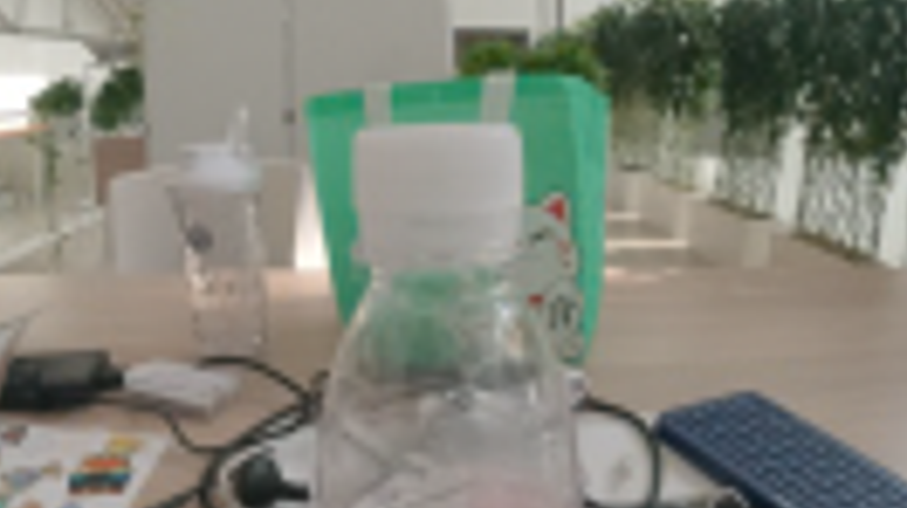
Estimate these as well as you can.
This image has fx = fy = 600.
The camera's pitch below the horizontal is 14 degrees.
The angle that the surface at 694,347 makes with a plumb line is 90 degrees.
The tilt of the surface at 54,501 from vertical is 90 degrees.
